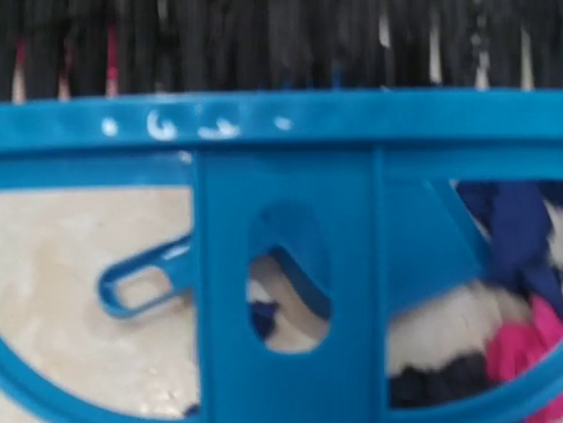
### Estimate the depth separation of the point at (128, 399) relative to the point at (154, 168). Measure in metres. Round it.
0.15 m.

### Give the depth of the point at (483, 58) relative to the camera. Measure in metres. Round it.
0.08 m.

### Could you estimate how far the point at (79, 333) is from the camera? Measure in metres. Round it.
0.24 m.

